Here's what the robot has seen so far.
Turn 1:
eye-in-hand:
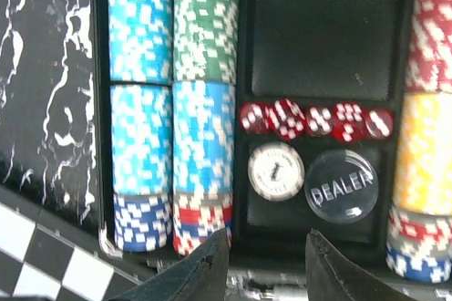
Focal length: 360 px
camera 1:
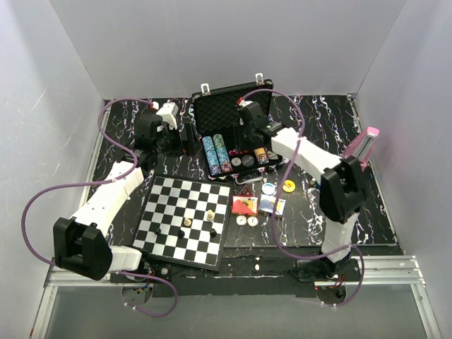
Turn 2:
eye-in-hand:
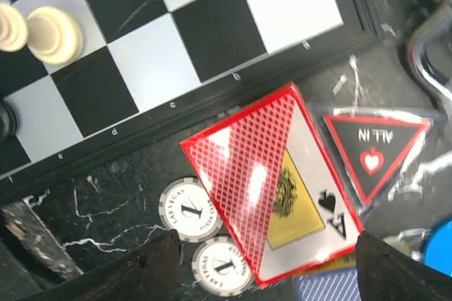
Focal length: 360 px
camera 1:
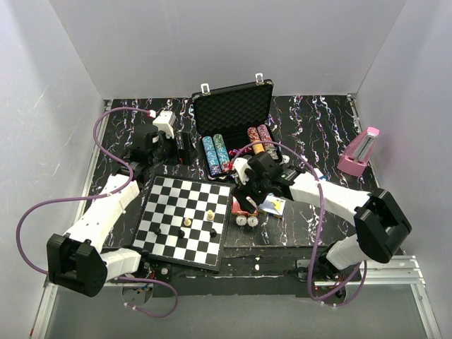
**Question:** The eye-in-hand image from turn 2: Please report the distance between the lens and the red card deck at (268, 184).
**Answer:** About 183mm

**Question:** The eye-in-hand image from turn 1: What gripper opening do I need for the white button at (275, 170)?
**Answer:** About 39mm

